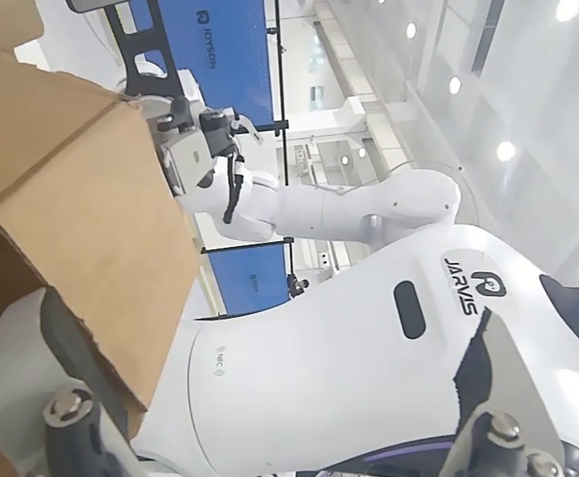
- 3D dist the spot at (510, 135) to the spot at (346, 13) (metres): 3.67
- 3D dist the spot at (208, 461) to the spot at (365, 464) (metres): 0.18
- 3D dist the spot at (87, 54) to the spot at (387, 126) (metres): 4.92
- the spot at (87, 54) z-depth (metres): 2.31
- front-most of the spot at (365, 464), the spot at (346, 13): spot at (365, 464)
